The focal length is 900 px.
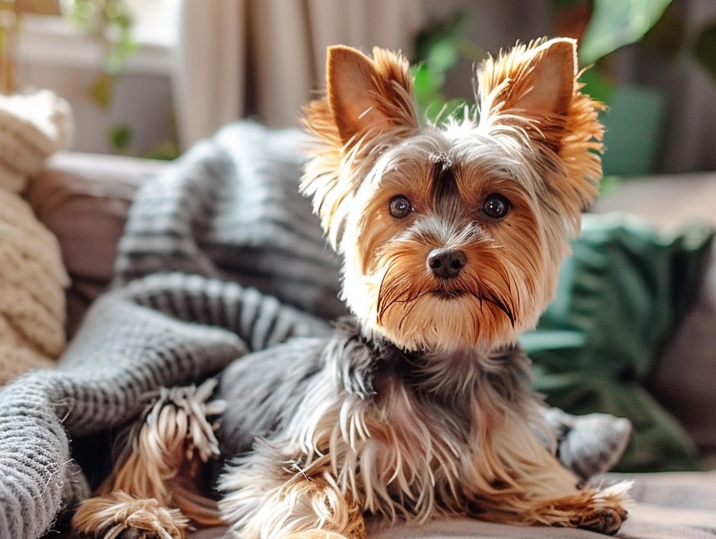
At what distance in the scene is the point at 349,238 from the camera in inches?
54.4

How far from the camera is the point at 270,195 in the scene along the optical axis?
1.95 meters

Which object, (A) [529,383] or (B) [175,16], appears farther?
(B) [175,16]

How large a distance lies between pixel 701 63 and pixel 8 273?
259cm

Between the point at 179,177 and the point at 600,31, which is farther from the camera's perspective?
the point at 600,31

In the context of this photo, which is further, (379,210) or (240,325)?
(240,325)

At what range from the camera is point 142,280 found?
1.80 m

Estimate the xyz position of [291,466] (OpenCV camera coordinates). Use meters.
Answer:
(-0.10, 0.29, 1.34)

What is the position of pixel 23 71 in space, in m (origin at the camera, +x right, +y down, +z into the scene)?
(-0.99, -0.59, 2.63)

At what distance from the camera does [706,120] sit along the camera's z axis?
3.83m

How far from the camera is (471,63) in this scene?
360 centimetres

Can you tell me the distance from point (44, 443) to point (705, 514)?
3.55ft

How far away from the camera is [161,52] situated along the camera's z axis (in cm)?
293

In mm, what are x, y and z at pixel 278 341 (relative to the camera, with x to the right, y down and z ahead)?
(-156, 141, 1771)

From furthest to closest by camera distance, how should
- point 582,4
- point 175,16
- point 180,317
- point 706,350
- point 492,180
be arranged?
1. point 582,4
2. point 175,16
3. point 706,350
4. point 180,317
5. point 492,180

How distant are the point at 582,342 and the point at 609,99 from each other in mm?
1403

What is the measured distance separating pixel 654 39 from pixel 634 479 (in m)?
2.30

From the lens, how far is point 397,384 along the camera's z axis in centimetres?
135

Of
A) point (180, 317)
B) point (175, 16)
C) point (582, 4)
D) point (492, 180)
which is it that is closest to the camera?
point (492, 180)

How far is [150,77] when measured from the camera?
9.69 feet

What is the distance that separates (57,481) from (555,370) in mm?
1249

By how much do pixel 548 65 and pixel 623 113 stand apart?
2149 mm

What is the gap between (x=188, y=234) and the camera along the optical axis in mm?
1888
